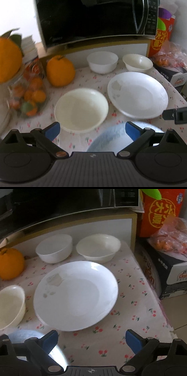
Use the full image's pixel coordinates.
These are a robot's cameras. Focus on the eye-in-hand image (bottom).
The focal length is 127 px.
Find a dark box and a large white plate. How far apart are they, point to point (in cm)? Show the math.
Dark box: pixel (176, 275), depth ≈ 46.1 cm
Large white plate: pixel (76, 296), depth ≈ 28.3 cm
Difference across the image ≈ 41.9 cm
Depth difference = 46.1 - 28.3 = 17.8 cm
Straight-line distance = √(difference across the image² + depth difference²) = √(41.9² + 17.8²) = 45.5 cm
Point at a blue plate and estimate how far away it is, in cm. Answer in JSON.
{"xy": [23, 336], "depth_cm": 21.0}
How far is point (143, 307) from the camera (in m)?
0.24
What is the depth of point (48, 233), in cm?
36.3
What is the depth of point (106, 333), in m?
0.23
